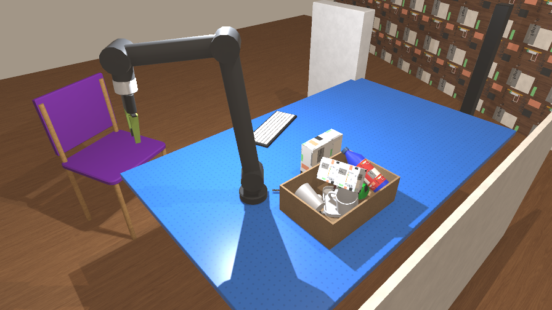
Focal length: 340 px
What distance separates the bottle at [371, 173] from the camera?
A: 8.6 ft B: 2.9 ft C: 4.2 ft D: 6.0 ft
C
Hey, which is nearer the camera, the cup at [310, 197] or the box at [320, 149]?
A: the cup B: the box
A
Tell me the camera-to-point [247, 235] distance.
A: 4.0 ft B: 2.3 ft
A
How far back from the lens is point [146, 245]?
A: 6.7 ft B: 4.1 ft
A
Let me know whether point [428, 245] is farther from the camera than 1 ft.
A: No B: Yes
B
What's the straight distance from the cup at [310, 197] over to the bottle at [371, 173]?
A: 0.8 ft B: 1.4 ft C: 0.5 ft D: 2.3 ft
A
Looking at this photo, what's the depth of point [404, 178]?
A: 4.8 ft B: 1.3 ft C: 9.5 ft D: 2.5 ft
A
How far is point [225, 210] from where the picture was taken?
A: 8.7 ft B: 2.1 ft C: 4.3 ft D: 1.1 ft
C
